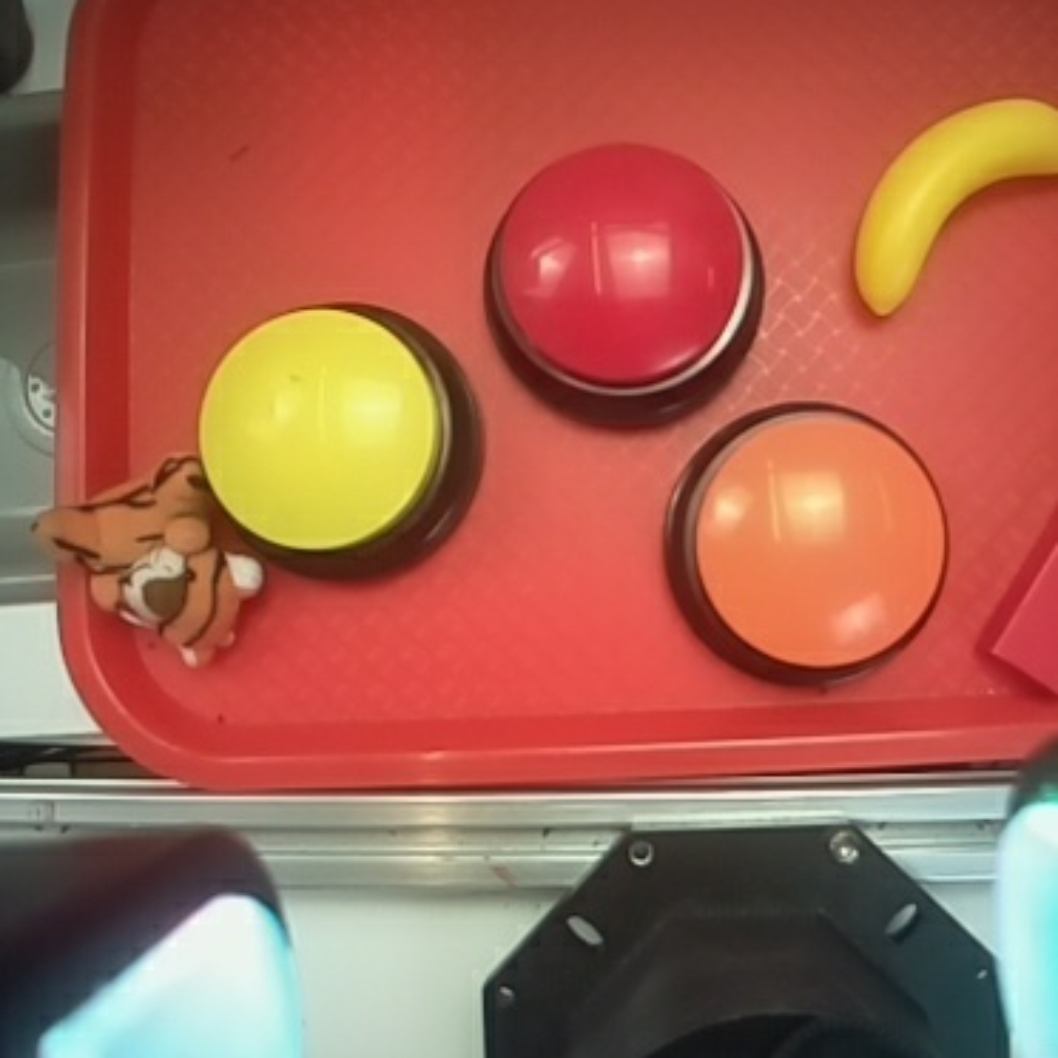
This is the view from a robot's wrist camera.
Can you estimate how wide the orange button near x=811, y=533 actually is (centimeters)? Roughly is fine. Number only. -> 8
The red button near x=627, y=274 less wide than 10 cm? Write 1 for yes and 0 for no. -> 1
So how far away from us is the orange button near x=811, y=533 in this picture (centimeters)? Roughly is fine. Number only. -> 28
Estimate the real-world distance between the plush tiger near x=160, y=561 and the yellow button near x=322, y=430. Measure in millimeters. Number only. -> 69
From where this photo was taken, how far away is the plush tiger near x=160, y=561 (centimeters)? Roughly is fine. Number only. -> 29
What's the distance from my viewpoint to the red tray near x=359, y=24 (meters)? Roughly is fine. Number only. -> 0.31
